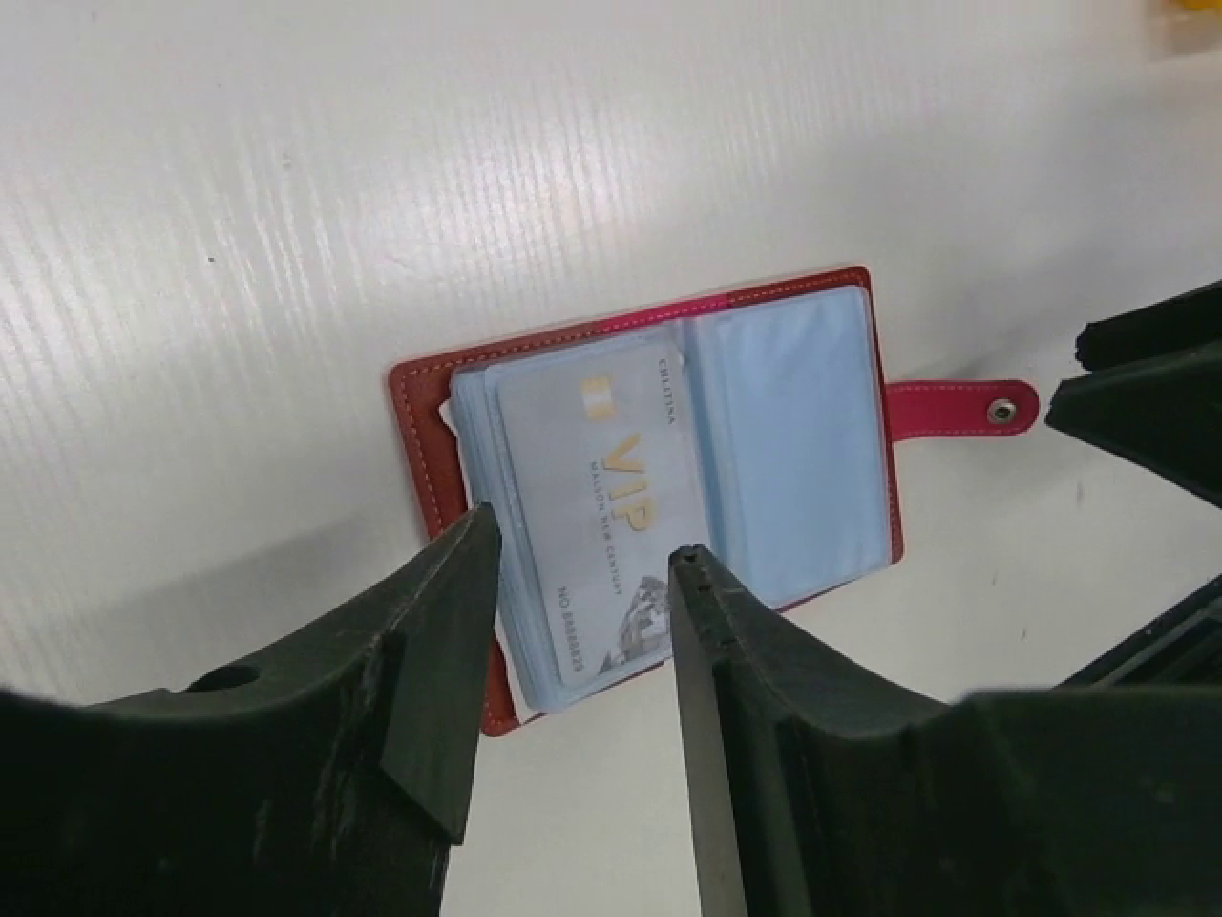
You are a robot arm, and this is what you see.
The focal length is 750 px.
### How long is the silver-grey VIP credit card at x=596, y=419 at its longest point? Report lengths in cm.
~8.9 centimetres

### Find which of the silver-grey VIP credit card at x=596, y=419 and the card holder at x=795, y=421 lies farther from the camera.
The card holder

